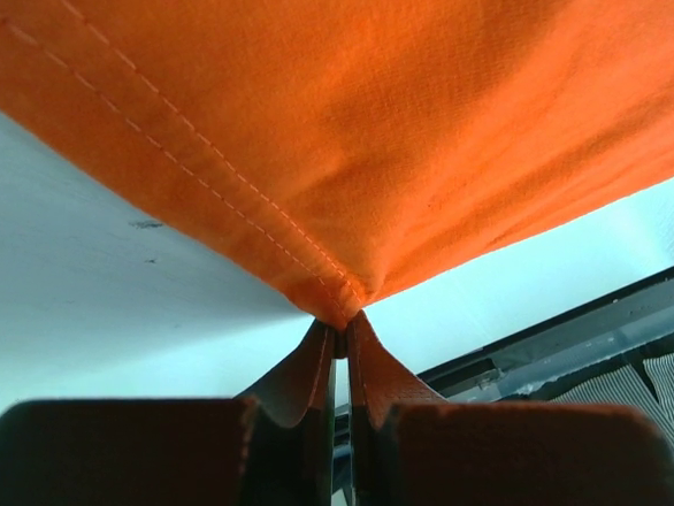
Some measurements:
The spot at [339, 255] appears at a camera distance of 12.2cm.
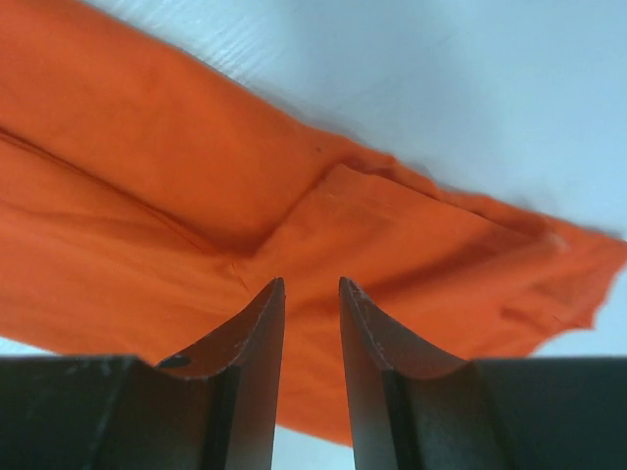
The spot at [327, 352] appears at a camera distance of 23.5cm.
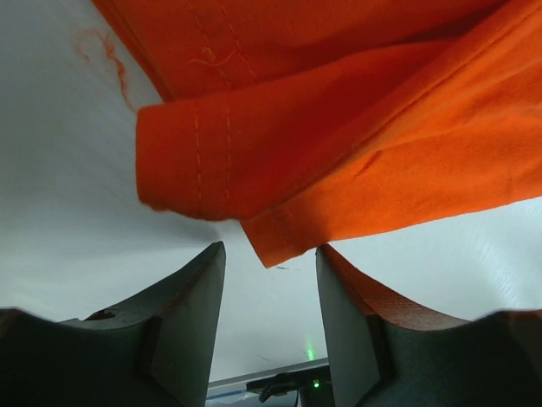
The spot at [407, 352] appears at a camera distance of 4.8cm.
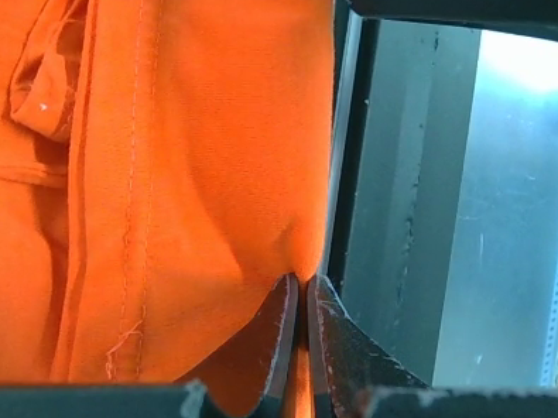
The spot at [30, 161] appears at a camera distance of 16.2cm.
